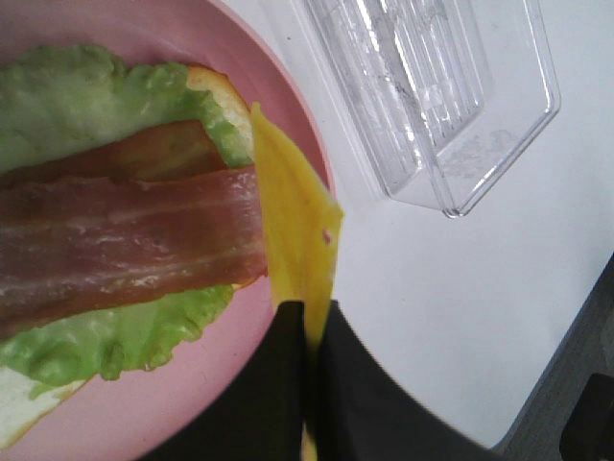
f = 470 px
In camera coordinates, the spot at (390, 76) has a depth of 9.0in.
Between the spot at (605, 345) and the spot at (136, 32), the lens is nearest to the spot at (136, 32).
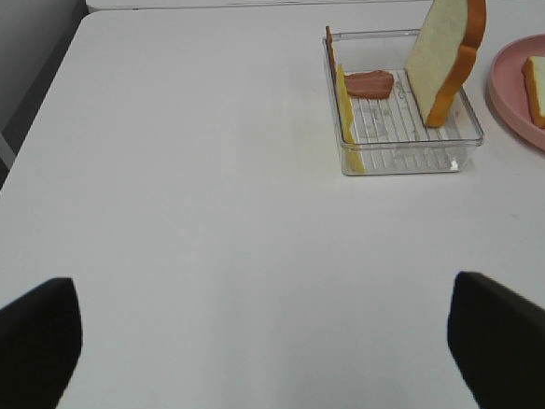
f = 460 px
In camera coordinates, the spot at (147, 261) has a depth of 16.2in.
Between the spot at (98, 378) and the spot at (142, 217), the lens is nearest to the spot at (98, 378).
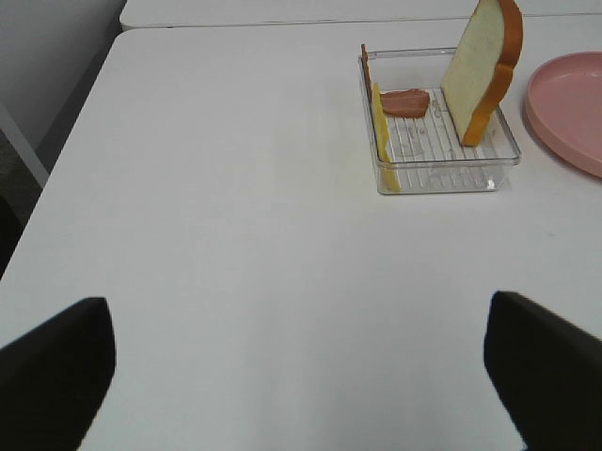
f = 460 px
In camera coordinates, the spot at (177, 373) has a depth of 14.1in.
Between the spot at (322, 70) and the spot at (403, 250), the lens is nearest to the spot at (403, 250).
